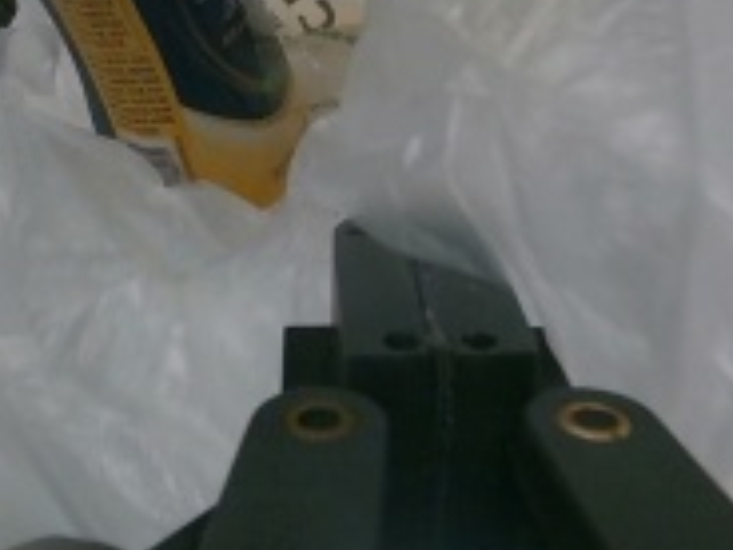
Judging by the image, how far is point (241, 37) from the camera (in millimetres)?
205

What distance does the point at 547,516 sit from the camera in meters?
0.067

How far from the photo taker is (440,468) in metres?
0.082

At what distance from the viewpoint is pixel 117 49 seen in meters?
0.192

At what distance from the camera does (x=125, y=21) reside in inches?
7.30

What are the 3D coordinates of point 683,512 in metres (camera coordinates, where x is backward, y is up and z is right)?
(-0.061, -0.016, 0.022)

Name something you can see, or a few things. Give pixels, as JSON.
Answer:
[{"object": "film", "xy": [659, 109]}]

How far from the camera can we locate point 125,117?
8.32 inches

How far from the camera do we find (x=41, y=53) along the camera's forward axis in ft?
0.921

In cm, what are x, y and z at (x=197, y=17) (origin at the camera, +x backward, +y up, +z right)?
(-19.1, 5.8, -3.8)

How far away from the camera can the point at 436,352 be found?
8.2 centimetres
